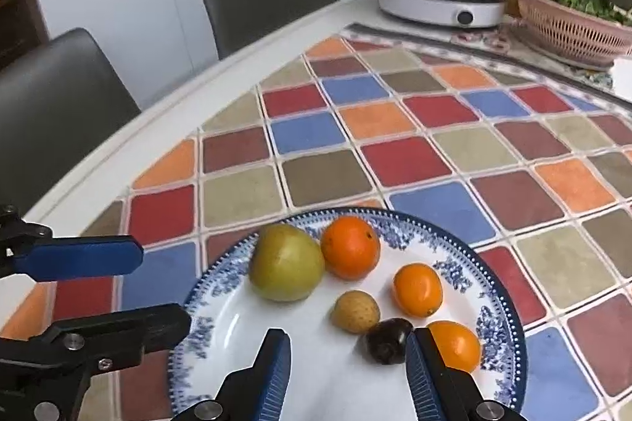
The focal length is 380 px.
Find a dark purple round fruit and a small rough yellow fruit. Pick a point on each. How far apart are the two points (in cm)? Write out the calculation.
Dark purple round fruit: at (388, 336), depth: about 20.4 cm
Small rough yellow fruit: at (357, 312), depth: about 21.7 cm
Gap across the image: about 2.0 cm
Depth gap = 21.7 - 20.4 = 1.3 cm
Total distance = sqrt(gap across the image^2 + depth gap^2) = sqrt(2.0^2 + 1.3^2) = 2.4 cm
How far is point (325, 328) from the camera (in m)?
0.232
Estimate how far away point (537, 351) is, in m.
0.216
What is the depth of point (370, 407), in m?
0.199
